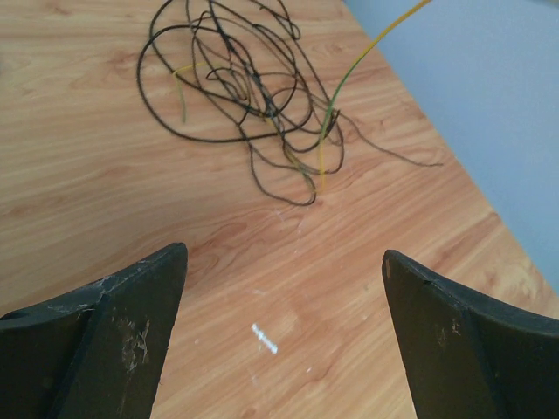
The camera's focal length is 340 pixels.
Relative to the camera, pixel (201,350) sits at a depth of 9 inches.
Relative to the camera, pixel (319,332) sits at a depth of 10 inches.
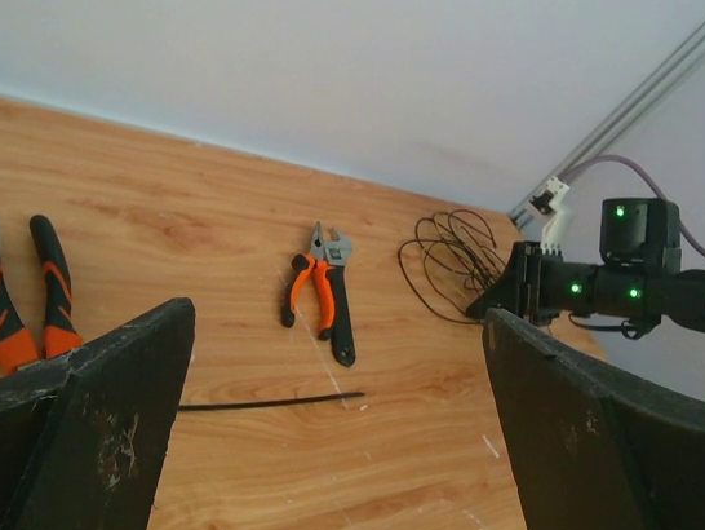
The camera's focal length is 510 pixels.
Relative to the camera, pixel (684,423) sits at a depth of 3 inches.
Relative to the camera, pixel (541,381) sits at a depth of 4 inches.
